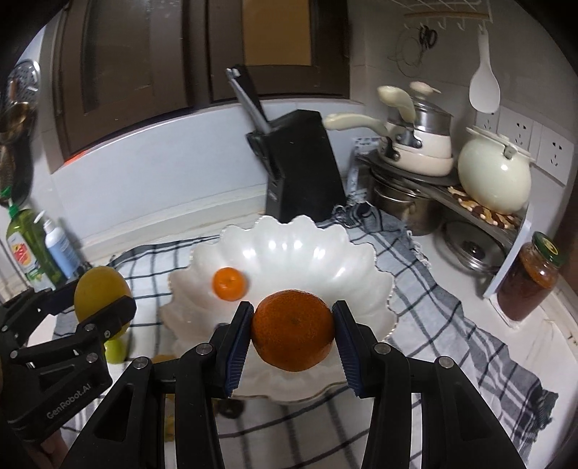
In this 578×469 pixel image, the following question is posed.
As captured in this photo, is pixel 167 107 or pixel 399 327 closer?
pixel 399 327

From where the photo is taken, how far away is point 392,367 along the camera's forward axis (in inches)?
2.41

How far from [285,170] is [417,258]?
0.288 m

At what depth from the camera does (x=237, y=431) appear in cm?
17.5

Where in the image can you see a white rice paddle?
(486, 83)

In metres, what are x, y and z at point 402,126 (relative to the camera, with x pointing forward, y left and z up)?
(0.343, -0.213, 0.233)

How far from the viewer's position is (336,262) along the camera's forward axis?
33.5 centimetres

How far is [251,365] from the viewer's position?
0.235m

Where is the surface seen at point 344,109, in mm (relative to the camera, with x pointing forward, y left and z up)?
(455, -126, 336)

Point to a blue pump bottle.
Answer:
(61, 249)

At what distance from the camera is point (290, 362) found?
0.326ft

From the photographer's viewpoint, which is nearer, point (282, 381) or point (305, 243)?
point (282, 381)

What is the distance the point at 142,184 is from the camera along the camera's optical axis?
385 mm

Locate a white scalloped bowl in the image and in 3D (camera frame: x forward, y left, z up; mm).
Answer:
[325, 249], at (345, -52, -2)

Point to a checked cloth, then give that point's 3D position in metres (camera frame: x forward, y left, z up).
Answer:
(452, 314), at (0.256, -0.236, -0.098)

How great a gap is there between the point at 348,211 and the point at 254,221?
0.681ft

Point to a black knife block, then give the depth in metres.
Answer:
(302, 166), 0.376 metres

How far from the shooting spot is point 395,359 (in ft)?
0.213

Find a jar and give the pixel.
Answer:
(531, 278)

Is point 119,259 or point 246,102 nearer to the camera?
point 246,102

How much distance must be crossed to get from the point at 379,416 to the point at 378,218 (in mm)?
425

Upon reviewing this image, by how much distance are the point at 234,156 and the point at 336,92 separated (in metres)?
0.327

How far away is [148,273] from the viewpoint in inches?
14.50
